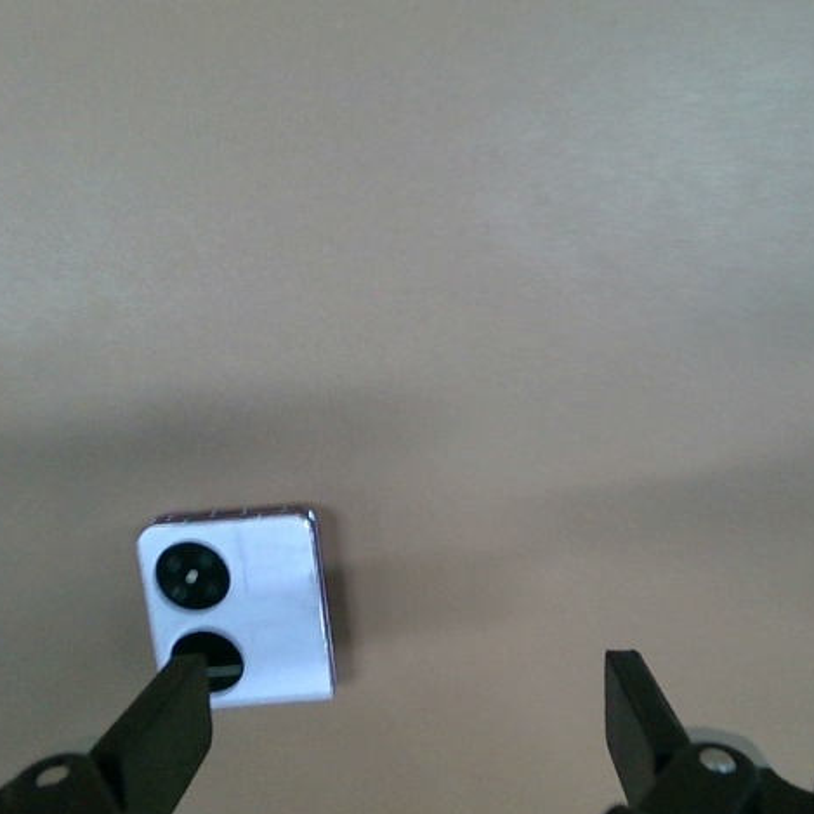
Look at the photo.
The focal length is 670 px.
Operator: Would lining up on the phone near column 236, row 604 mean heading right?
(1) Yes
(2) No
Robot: (2) No
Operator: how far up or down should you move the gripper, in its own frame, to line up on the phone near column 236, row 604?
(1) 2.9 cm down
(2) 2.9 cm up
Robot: (1) 2.9 cm down
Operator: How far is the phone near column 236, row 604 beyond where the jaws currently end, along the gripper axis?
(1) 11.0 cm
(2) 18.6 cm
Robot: (1) 11.0 cm
